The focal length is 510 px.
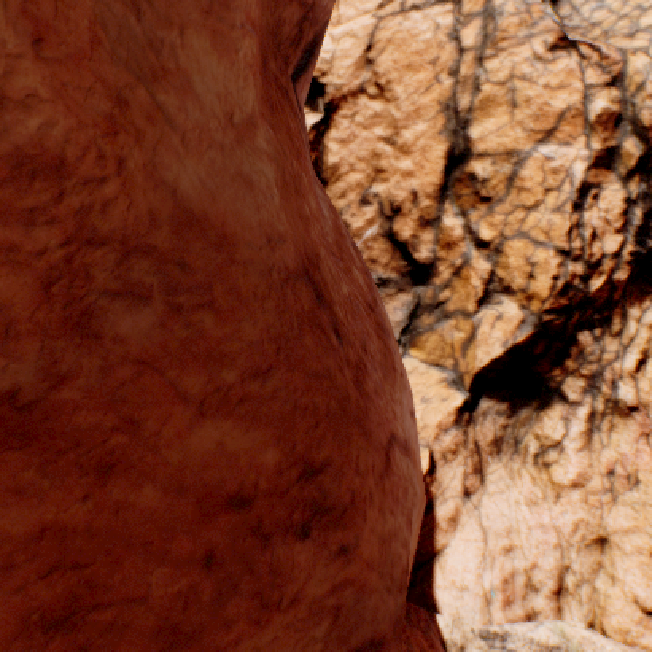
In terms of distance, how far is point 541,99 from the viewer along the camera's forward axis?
1726 centimetres

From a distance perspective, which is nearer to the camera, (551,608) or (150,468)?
(150,468)

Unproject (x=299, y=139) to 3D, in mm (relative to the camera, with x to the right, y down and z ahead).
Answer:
(-166, -1142, 2991)

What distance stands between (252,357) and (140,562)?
2.51 feet

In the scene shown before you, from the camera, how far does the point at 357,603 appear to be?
255 cm

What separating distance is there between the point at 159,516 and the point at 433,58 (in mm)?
20435

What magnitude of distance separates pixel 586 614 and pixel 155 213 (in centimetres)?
1945

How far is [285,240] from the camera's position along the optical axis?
2.25 m

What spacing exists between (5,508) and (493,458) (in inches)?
741

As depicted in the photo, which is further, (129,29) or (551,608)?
(551,608)

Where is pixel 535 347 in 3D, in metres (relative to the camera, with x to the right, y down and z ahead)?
(7.08, 0.64, 18.17)

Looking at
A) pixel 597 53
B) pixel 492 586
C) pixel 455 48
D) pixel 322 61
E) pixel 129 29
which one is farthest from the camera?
pixel 322 61

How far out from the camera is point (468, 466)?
17930 millimetres

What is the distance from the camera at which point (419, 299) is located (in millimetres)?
19932

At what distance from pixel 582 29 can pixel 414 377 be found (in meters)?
13.9

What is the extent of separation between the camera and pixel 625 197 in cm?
1769

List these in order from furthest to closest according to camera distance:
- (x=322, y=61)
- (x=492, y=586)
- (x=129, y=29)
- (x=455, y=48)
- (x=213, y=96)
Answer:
(x=322, y=61) → (x=455, y=48) → (x=492, y=586) → (x=213, y=96) → (x=129, y=29)

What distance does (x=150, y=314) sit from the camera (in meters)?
1.65

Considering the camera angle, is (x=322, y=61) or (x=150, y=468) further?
(x=322, y=61)

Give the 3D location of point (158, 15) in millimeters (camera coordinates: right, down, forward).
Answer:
(-593, -1098, 1659)

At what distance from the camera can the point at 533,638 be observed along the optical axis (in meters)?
13.9

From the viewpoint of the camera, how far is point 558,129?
1716 cm

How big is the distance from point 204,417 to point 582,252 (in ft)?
58.8
